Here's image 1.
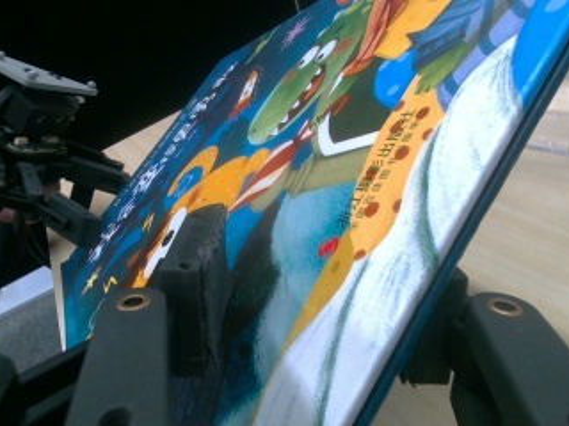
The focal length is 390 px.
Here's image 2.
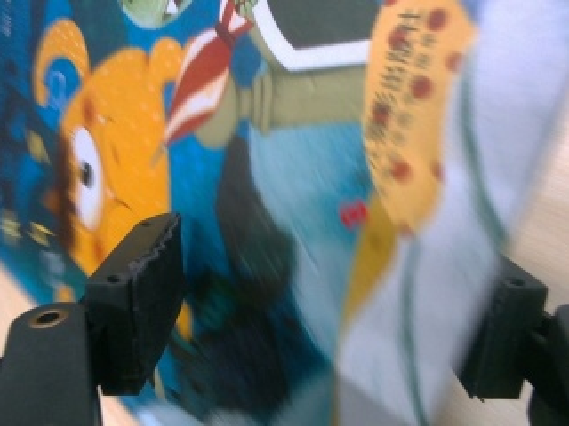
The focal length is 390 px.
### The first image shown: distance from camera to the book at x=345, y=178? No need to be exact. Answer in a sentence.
I'd say 9 cm.

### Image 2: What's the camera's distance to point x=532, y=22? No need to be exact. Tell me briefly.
Estimated at 7 cm.

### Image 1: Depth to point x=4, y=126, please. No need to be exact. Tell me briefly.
Close to 28 cm.

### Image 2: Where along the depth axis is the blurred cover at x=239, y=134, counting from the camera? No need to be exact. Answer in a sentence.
It's 11 cm away.

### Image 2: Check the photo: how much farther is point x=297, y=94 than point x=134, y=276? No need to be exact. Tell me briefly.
Around 3 cm, I think.

